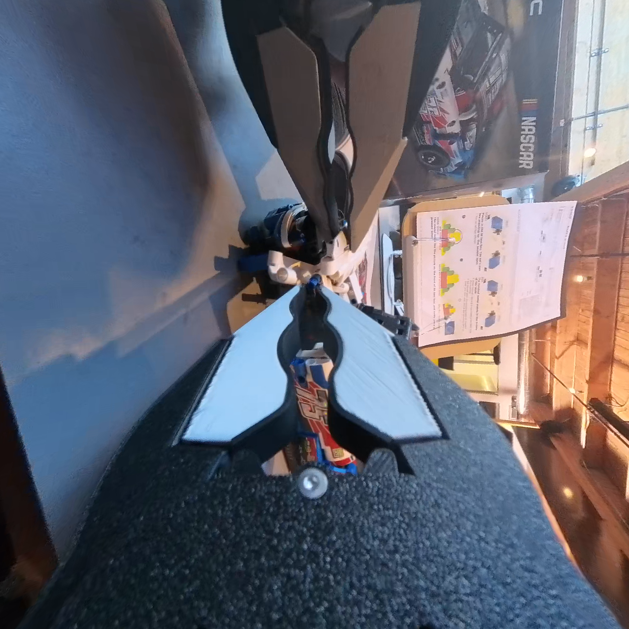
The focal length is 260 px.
Q1. how about pixel (0,230), is it farther than 5 inches from the camera
True or false?
A1. False

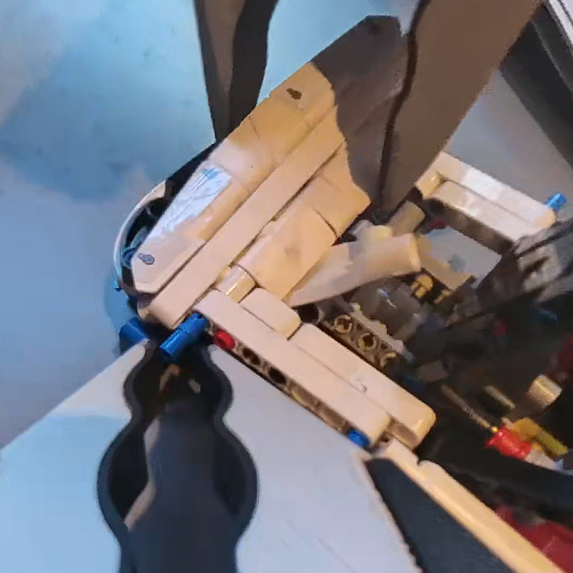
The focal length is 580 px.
Q2. how about pixel (565,396), is it farther than 5 inches from the camera
True or false?
A2. True

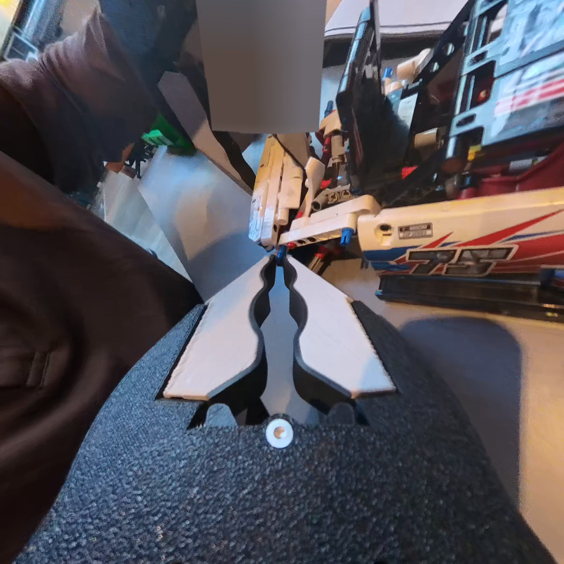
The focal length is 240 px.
Q3. how about pixel (152,300), is it farther than 6 inches from the camera
True or false?
A3. True

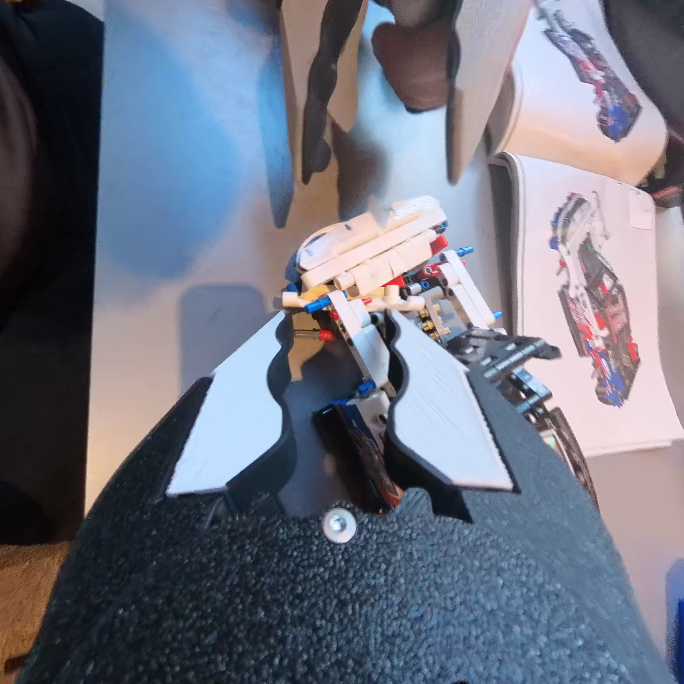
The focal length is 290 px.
Q4. how about pixel (455,321), is it farther than 4.5 inches from the camera
True or false?
A4. True

